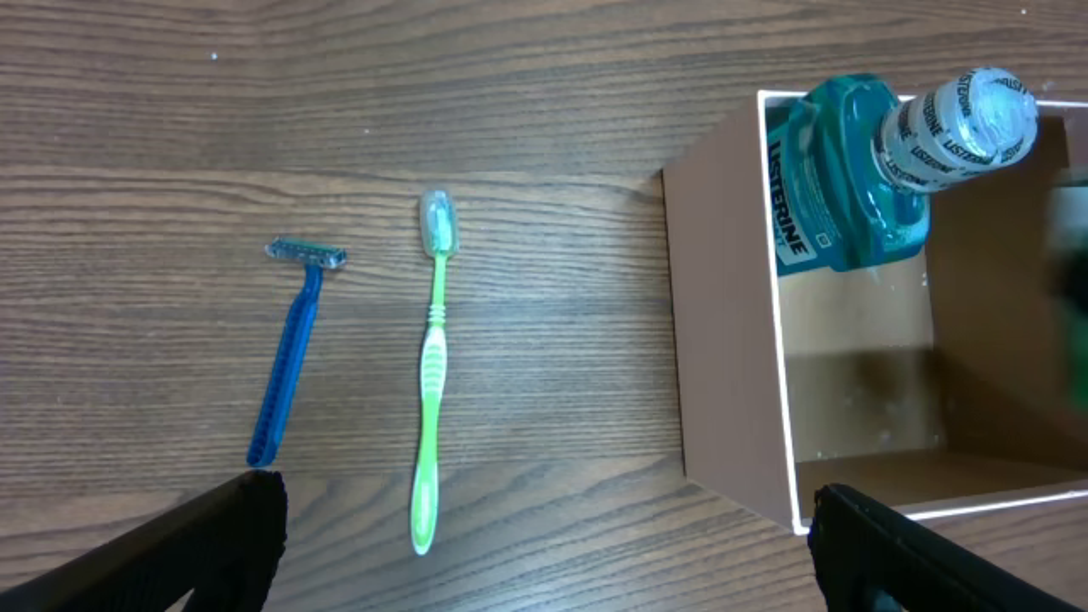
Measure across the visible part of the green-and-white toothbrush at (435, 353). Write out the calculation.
True size ≈ 18.2 cm
Endpoints: (430, 545), (440, 191)
Apparent size = √((440 − 430)² + (545 − 191)²) = 354 px
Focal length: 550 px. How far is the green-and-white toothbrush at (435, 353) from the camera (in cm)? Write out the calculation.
Depth = focal length × true size ÷ apparent size = 550 × 18.2 ÷ 354 = 28.3 cm
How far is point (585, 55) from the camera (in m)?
0.329
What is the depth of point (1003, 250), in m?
0.310
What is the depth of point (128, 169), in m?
0.275
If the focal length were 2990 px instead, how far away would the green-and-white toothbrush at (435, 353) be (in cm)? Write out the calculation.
Depth = focal length × true size ÷ apparent size = 2990 × 18.2 ÷ 354 = 153.7 cm
